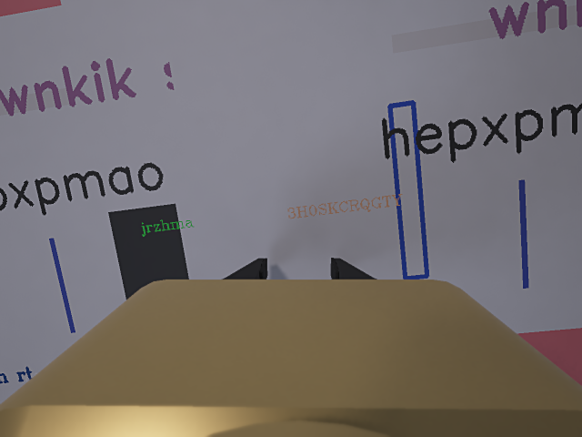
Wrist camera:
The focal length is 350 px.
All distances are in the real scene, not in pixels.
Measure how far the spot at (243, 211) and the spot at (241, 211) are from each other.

That's roughly 1 millimeter.

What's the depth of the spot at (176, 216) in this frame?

Around 177 millimeters.

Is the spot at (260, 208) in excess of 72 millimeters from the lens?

Yes.

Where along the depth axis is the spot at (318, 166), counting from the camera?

The depth is 168 millimeters.

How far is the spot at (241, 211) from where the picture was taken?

Depth: 174 millimeters.

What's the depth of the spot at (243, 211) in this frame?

Approximately 174 millimeters.

